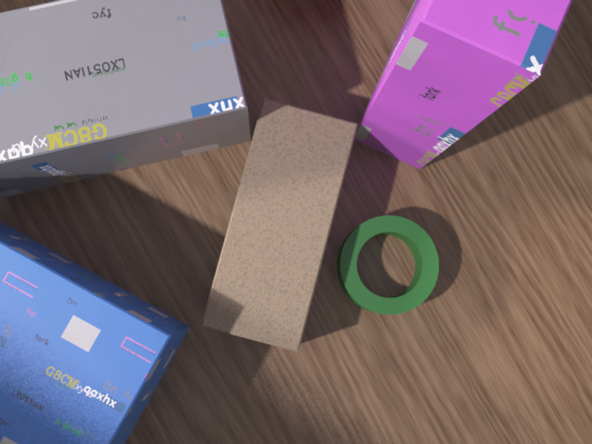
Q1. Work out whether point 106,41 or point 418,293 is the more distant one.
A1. Point 418,293.

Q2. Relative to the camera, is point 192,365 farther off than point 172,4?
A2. Yes.

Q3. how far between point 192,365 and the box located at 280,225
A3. 89 mm.

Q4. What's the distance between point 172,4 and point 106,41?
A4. 31 mm.

